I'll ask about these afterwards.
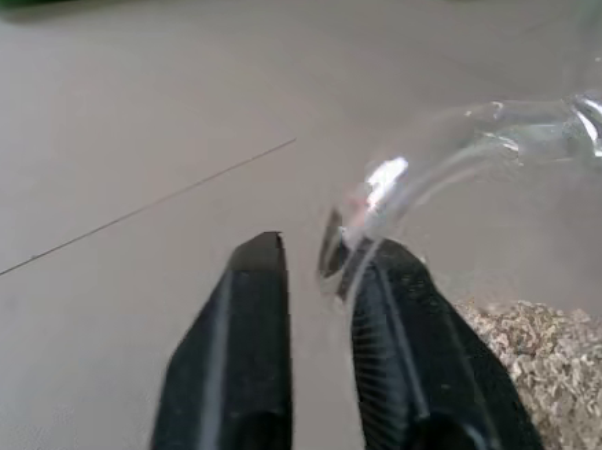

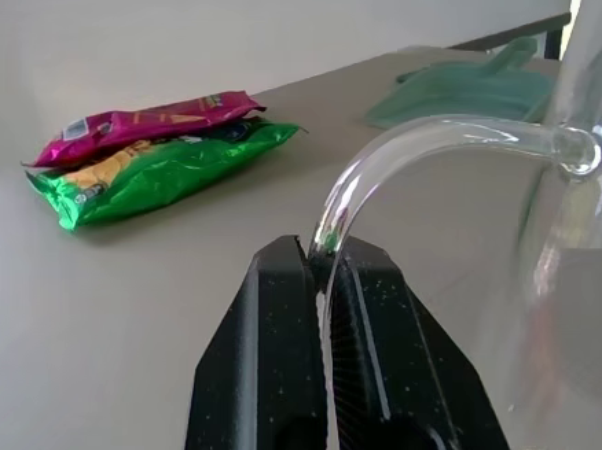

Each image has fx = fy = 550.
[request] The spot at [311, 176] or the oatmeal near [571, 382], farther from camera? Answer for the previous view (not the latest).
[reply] The spot at [311, 176].
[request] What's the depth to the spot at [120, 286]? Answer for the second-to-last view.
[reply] 0.168m.
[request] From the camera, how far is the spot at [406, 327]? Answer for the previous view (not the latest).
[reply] 0.070m.
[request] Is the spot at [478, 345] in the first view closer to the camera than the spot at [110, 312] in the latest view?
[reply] Yes.
